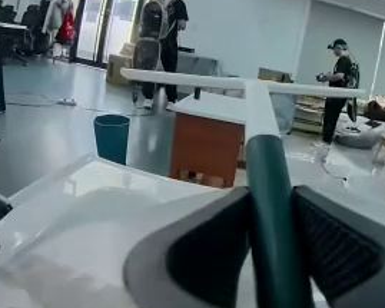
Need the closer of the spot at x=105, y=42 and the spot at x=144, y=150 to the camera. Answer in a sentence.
It looks like the spot at x=144, y=150 is nearer.

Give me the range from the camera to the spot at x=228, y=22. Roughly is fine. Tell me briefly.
Roughly 3.1 m from the viewpoint.

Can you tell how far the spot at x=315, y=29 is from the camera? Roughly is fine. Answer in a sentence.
The depth is 2.9 m.

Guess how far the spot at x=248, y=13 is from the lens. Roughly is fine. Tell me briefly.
Estimated at 3.0 m.

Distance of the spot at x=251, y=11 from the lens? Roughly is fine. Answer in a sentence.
I'd say 3.0 m.

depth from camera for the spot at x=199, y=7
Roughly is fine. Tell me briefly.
Roughly 3.1 m from the viewpoint.

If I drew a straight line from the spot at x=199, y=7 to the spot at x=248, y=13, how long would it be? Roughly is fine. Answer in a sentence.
It comes to 0.9 m.

